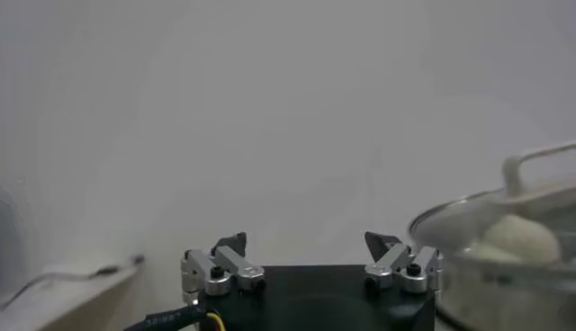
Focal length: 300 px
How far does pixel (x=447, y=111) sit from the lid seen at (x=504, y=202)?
25.1 centimetres.

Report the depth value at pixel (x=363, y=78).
60.7 centimetres.

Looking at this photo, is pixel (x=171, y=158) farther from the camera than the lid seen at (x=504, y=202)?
Yep.

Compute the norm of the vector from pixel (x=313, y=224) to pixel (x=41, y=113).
66.1 centimetres.

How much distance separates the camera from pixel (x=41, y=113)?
66.5 centimetres.

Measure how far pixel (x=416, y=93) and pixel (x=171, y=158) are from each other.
53.2 centimetres.

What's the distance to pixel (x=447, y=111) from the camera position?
59.2 centimetres.

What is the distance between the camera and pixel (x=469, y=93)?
58.8 centimetres.

